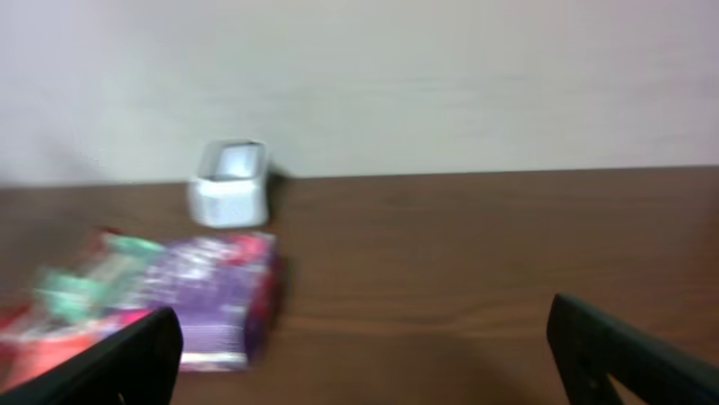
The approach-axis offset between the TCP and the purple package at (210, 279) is 181 millimeters.
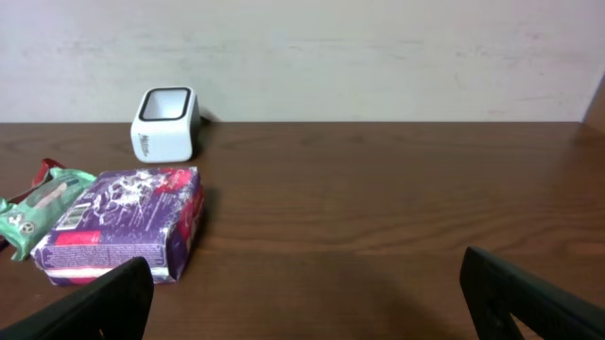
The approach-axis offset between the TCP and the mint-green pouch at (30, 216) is 194 millimeters.
